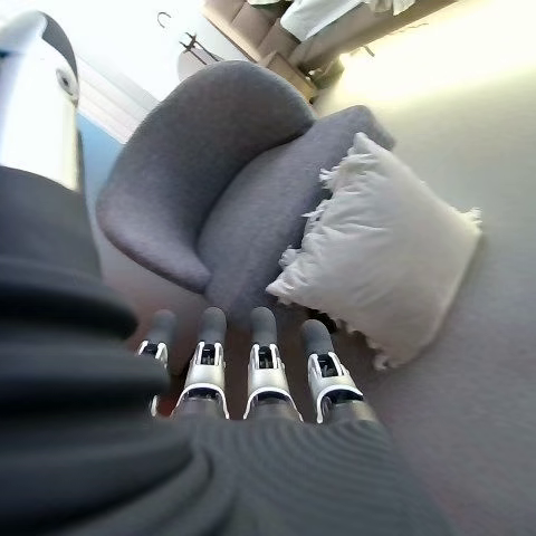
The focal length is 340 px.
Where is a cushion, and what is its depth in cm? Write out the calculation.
Location: (382, 259)
Edge pixels: (336, 319), (426, 185)
Size in pixels = √((426 − 336)² + (319 − 185)²) = 161 px
Real size ≈ 34.6 cm
Distance = focal length × real size / size in pixels = 340 × 34.6 / 161 = 73.1 cm
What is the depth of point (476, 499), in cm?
58.9
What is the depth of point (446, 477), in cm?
63.8
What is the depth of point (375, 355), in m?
0.861
